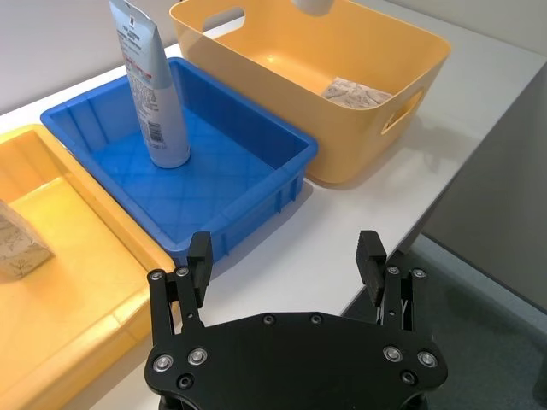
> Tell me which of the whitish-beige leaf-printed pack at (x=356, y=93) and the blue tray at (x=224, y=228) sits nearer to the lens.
blue tray
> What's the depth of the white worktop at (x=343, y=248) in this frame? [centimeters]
35.9
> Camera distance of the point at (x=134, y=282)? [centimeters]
31.5
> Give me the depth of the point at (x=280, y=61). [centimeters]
55.2
